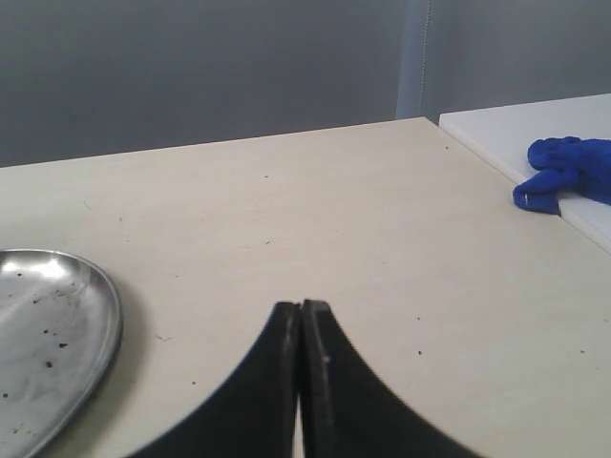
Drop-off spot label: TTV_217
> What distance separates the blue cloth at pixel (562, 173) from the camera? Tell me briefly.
The depth is 486 mm.
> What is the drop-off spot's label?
The drop-off spot's label is TTV_217.
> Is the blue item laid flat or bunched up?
The blue item is bunched up.
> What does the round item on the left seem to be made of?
Shiny metal, perhaps steel
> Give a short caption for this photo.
Metal plate and blue cloth on a table
